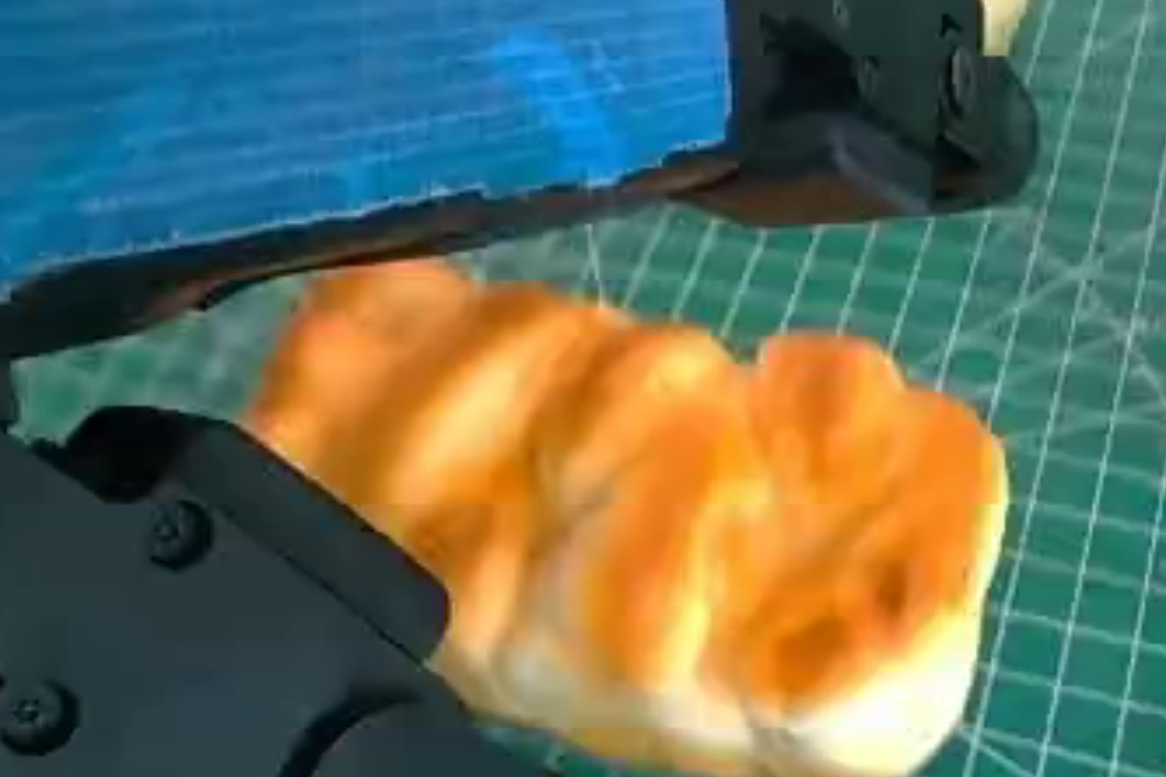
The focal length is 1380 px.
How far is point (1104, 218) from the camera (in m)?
0.249
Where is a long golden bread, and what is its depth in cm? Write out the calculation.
Position in the image: (653, 537)
Edges: (574, 747), (651, 320)
Size in the image = sqrt((651 - 574)^2 + (747 - 320)^2) = 434 px
Real size: about 5.7 cm
Depth = focal length * real size / size in the image = 1380 * 5.7 / 434 = 18.1 cm
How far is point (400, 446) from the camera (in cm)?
17.6
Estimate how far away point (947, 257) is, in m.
0.247
